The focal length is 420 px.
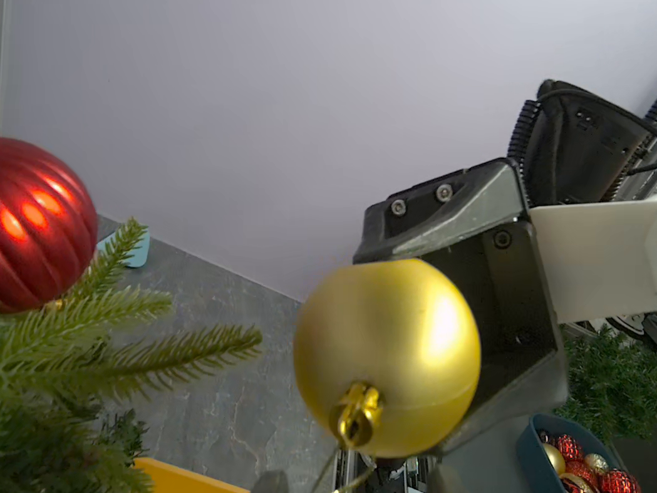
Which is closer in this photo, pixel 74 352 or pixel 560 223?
pixel 560 223

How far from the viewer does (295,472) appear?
509 millimetres

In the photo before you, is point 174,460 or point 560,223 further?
point 174,460

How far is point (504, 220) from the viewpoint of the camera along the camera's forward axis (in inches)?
6.09

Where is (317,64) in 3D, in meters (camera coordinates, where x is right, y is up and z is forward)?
(-0.015, 0.267, 0.671)

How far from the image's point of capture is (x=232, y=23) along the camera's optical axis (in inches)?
26.00

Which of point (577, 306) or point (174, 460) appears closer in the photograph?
point (577, 306)

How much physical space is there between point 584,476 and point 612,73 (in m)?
0.580

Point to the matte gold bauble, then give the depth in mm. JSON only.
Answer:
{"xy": [386, 356], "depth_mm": 99}

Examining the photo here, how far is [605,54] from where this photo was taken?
2.059 feet

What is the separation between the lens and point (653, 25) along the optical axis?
1.992 ft

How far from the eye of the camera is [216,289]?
28.50 inches

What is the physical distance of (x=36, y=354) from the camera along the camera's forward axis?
186 mm

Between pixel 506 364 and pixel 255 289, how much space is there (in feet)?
2.092

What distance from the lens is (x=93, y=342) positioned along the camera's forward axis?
0.666ft

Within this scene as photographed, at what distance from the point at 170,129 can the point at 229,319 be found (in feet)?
1.045

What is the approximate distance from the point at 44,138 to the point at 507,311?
2.765ft

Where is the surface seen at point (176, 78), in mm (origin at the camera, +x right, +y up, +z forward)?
(-242, 253, 699)
